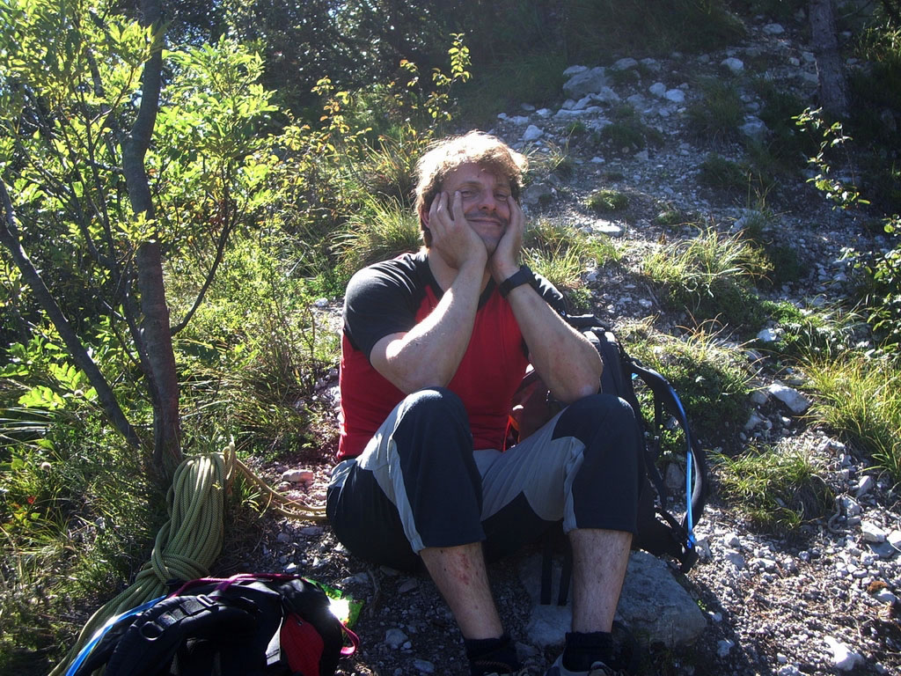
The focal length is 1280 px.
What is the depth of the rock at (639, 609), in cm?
230.0
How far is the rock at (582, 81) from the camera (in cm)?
620.0
